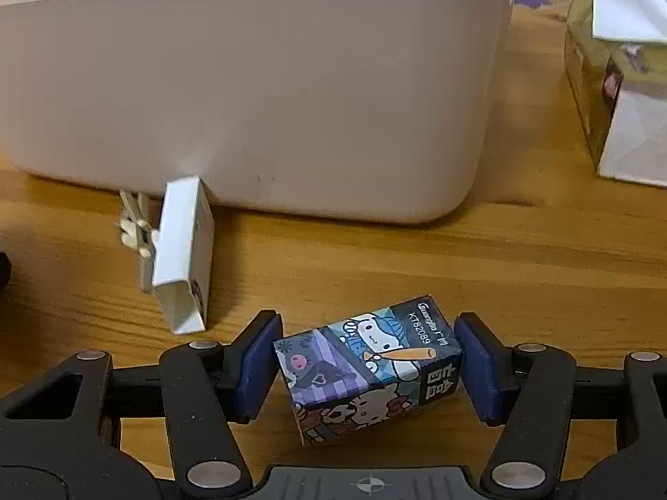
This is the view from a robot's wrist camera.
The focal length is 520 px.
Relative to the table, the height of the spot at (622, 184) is 0.00 m.
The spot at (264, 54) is 0.09 m above the table.
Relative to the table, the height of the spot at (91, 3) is 0.11 m.
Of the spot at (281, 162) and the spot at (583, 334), the spot at (281, 162) is higher.
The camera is 0.17 m above the table.
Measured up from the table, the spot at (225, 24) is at 0.10 m.
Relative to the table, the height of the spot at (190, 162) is 0.04 m.
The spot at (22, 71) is 0.08 m above the table.
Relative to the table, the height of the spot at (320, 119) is 0.06 m.
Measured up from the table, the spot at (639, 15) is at 0.07 m.
